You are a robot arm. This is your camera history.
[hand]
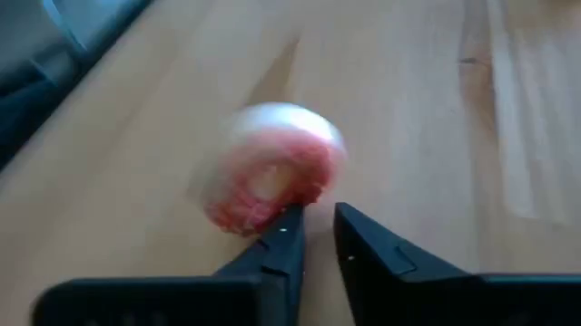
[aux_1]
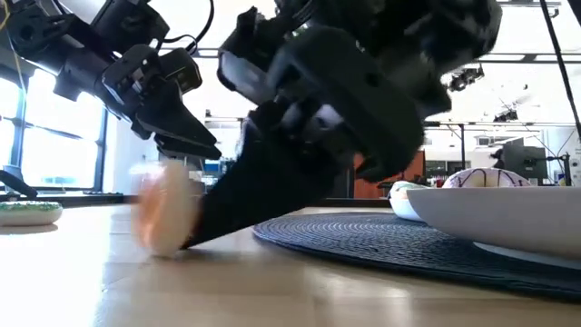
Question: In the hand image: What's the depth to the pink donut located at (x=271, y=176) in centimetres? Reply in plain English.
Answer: Along the camera's viewing axis, the pink donut located at (x=271, y=176) is 9.4 cm out.

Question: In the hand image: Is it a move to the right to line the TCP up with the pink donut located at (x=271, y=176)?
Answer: Nope.

